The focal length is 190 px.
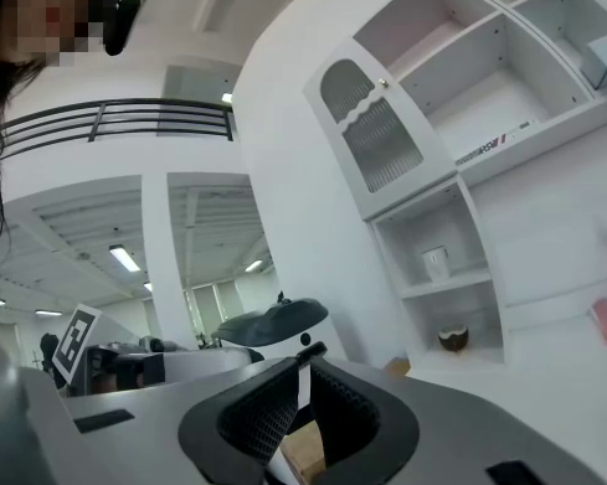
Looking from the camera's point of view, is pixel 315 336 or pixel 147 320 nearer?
pixel 315 336

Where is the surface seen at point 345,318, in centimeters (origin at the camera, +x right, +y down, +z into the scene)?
(24.2, 43.3, 100.0)

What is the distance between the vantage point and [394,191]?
0.480 metres

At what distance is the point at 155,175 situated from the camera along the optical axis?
1339mm

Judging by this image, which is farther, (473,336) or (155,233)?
(155,233)

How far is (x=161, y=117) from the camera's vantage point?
5.985ft

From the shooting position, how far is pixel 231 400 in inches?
2.19

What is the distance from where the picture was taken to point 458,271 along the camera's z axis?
0.494 metres

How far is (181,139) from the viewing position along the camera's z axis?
5.128 feet

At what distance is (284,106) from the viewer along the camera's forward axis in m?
1.266

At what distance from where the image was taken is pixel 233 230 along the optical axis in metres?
3.325

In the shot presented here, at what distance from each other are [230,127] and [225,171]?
0.978 metres

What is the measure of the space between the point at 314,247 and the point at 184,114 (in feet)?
8.212

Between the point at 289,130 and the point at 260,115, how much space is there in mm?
617

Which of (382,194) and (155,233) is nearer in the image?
(382,194)

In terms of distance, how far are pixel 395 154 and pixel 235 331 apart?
2.866 ft

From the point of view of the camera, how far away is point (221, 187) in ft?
6.851

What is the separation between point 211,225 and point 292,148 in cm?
216.5

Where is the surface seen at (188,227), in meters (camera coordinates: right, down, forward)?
(-1.774, -0.255, 2.650)

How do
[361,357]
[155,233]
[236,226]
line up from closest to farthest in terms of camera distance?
1. [361,357]
2. [155,233]
3. [236,226]

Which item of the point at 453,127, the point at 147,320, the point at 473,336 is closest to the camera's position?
the point at 473,336

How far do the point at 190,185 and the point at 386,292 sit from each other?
1.934 meters

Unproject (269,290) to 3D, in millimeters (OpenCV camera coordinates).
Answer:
(-1091, 1550, 5843)
